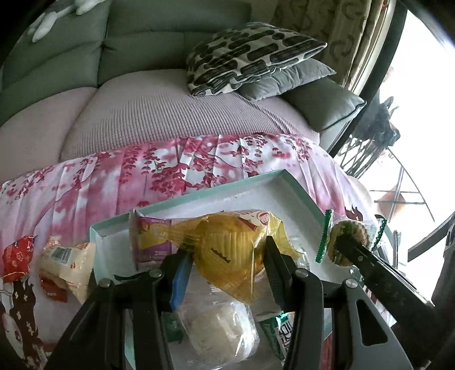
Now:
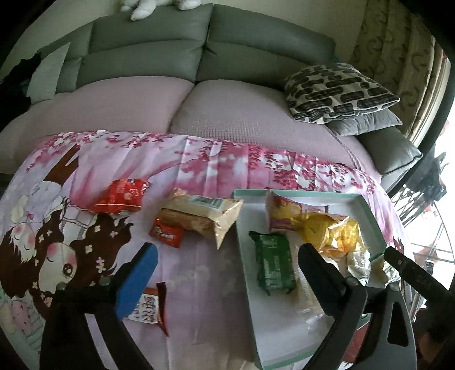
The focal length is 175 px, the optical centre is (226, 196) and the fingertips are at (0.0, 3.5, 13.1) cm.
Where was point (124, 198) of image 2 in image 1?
[14, 266]
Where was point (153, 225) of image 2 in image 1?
[40, 285]
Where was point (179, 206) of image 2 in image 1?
[45, 264]
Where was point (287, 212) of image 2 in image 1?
[151, 238]
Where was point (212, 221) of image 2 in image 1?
[63, 280]
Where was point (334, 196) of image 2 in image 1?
[242, 184]
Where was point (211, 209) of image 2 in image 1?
[61, 265]
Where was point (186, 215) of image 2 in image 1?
[49, 274]
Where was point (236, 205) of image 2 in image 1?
[86, 251]
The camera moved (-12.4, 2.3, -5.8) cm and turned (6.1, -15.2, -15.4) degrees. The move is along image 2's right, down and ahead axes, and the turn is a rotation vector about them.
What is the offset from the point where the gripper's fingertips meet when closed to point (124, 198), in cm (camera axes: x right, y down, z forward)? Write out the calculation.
In image 1: (14, 266)
Lens distortion: too large to triangulate
Estimated depth: about 18.6 cm
Right of the camera: about -12.3 cm
Down from the camera: about 0.3 cm
From the fingertips = (right, down, depth) - fingertips = (-12.3, 0.3, 18.6) - (0.0, 3.5, 13.1) = (-12.3, -3.2, 5.5) cm
Would closing now pinch that exact spot? no
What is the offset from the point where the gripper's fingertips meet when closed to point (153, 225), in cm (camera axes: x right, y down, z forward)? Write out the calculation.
In image 1: (40, 285)
Lens distortion: too large to triangulate
Estimated depth: about 20.2 cm
Right of the camera: about -9.0 cm
Down from the camera: about 3.7 cm
From the fingertips = (right, down, depth) - fingertips = (-9.0, 3.7, 20.2) - (0.0, 3.5, 13.1) = (-9.0, 0.2, 7.1) cm
Would closing now pinch that exact spot? no
